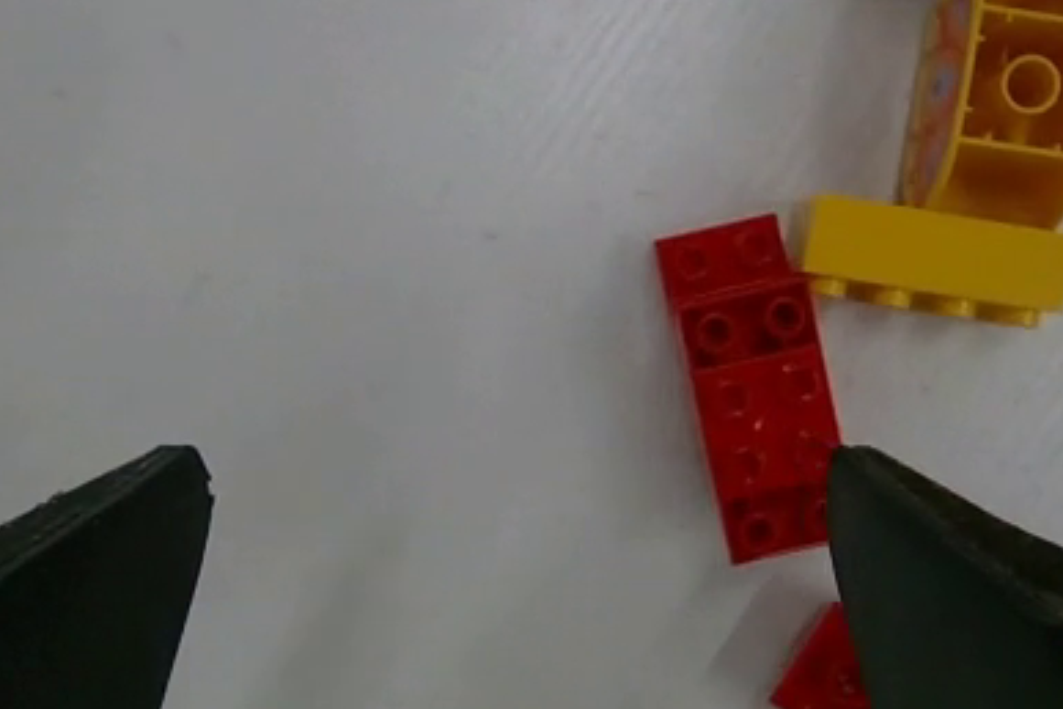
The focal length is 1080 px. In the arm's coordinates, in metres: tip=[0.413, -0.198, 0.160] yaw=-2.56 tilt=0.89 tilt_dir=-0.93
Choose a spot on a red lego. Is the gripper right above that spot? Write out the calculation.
Red lego: at (740, 298)
Where the gripper would land: (565, 410)
Error right in the picture: about 0.043 m
Error up in the picture: about 0.029 m
Picture right, in the arm's axes = (cos(yaw), sin(yaw)) = (cos(-2.56), sin(-2.56)) = (-0.836, -0.549)
Picture up, in the arm's axes = (-sin(yaw), cos(yaw)) = (0.549, -0.836)
Move = error right * picture right + error up * picture up = 0.043 * (-0.836, -0.549) + 0.029 * (0.549, -0.836) = (-0.020, -0.048) m
Target = tip + move = (0.413, -0.198) + (-0.020, -0.048) = (0.393, -0.246) m
Distance to move = sqrt((-0.020)^2 + (-0.048)^2) = 0.052 m
Lined up (within 0.02 m)? 0.052 >= 0.02, so no
